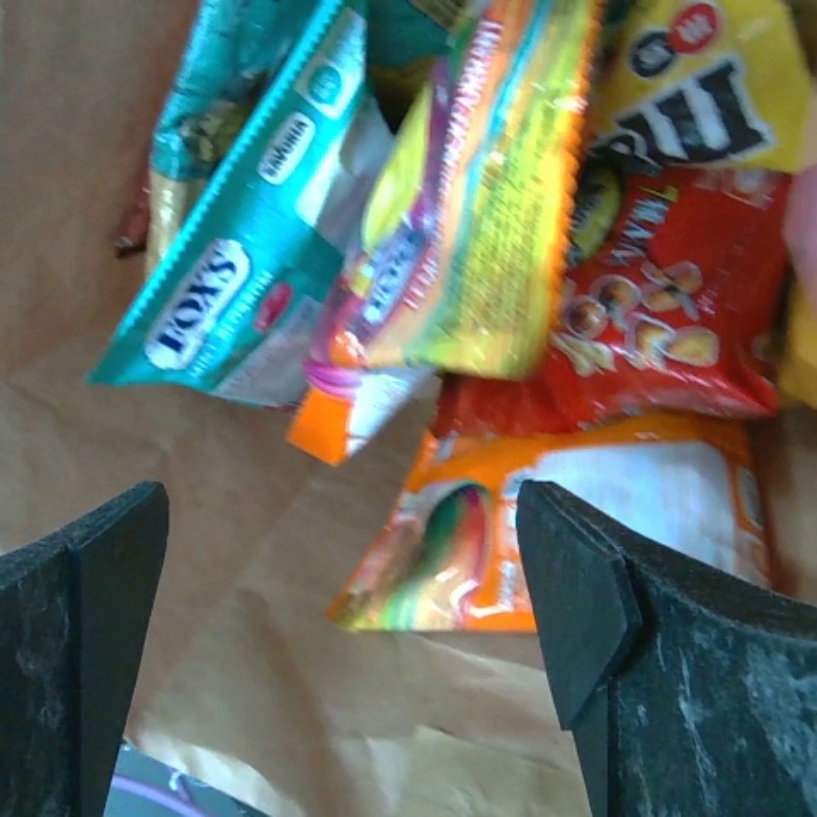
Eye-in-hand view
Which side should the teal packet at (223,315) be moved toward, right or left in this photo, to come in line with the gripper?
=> Right
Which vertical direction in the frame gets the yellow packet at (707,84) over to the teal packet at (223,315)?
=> Down
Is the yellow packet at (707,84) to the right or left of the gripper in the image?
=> Right
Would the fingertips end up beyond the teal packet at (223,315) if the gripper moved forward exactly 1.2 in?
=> No
